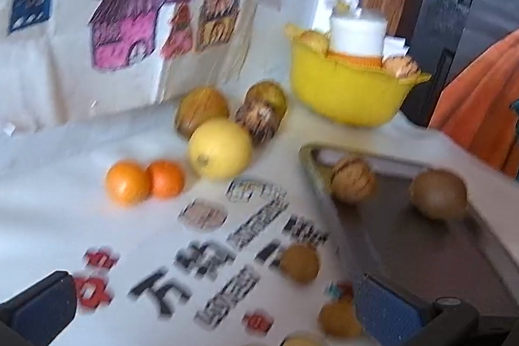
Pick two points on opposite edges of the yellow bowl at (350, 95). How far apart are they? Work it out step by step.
True size ≈ 16.5 cm
Edge pixels: (290, 69), (402, 104)
Size in the image = √((402 - 290)² + (104 - 69)²) = 117 px
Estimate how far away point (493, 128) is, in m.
0.81
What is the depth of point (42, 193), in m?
0.32
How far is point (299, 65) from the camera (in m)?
0.58
